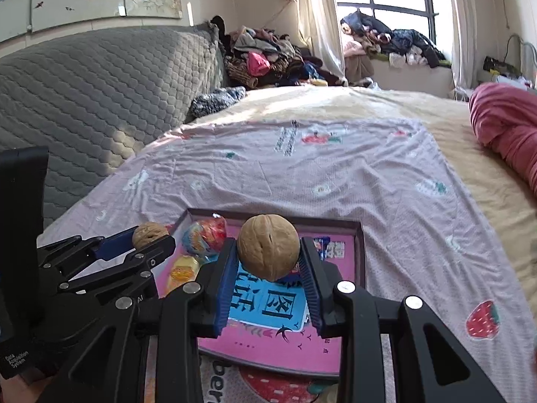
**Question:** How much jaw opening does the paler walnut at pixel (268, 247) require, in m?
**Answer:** 0.031

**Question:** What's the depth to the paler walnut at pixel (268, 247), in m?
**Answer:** 0.106

